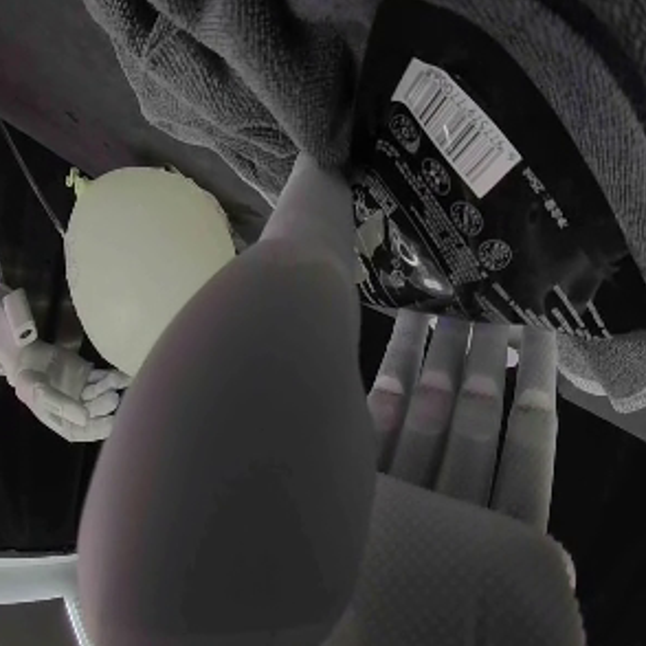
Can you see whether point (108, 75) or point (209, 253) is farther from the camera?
Point (209, 253), by depth.

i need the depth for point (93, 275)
I'd estimate 19.7 centimeters.

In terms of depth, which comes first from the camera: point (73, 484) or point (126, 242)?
Point (126, 242), I think.

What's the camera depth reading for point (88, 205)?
About 19.2 centimeters.

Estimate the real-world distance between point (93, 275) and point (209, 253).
About 10.1 centimeters.

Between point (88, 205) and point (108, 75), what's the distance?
Just about 9.6 centimeters.

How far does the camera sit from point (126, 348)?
Around 22.7 centimeters.

